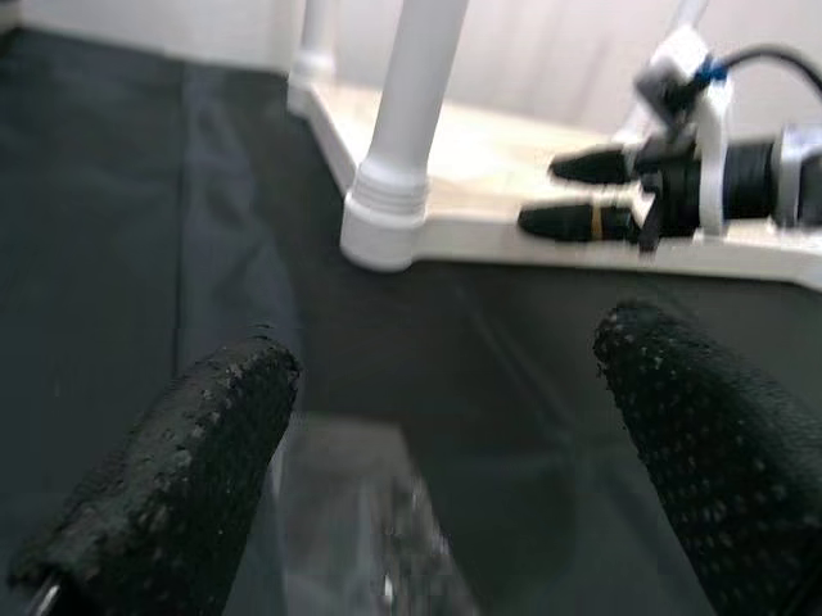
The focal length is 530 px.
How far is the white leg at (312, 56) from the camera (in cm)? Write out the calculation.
Physical size: about 4.3 cm
Edge pixels: (296, 55), (334, 59)
Size in pixels = sqrt((334 - 296)^2 + (59 - 55)^2) = 38 px
Distance = focal length * physical size / size in pixels = 530 * 4.3 / 38 = 60.0 cm
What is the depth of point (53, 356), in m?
0.217
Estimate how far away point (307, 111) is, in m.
0.530
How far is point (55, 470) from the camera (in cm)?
17.9
